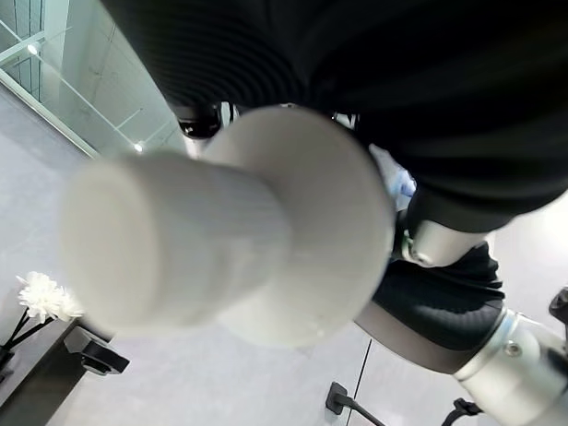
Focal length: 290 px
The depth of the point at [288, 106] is 72 mm.
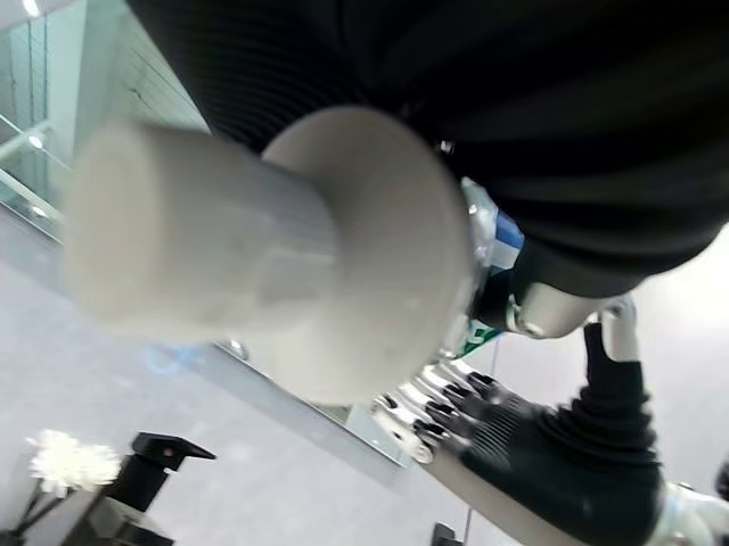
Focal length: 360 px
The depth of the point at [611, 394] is 154 mm.
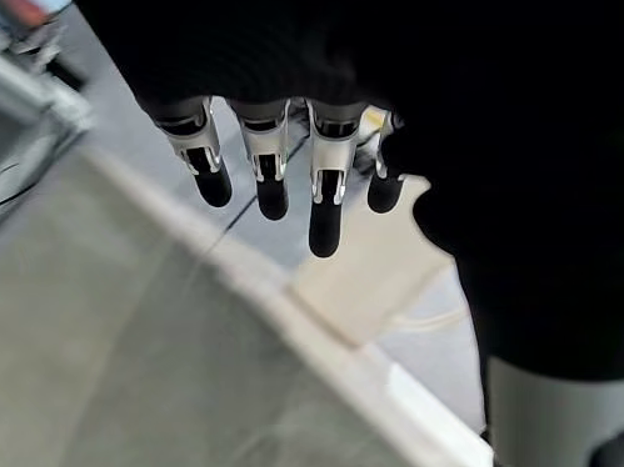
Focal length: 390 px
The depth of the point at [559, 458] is 64 mm.
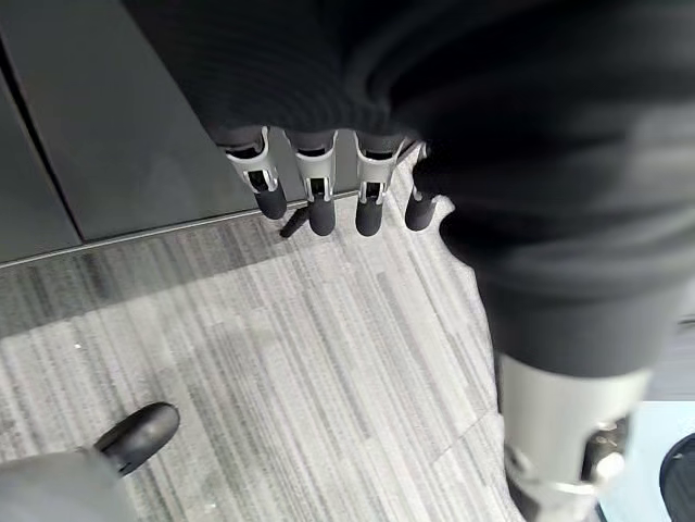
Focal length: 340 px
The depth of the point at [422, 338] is 868 mm.
